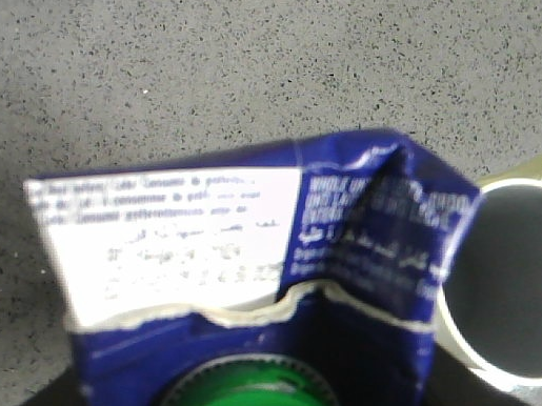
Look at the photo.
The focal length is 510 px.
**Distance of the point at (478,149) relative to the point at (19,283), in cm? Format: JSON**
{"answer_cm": 28.3}

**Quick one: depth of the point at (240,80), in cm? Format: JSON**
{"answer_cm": 32.0}

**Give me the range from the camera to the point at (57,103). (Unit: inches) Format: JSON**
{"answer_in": 11.7}

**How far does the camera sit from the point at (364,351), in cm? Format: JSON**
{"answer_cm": 7.9}

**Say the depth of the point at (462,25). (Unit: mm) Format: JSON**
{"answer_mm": 346}

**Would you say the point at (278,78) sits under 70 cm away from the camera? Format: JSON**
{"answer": true}

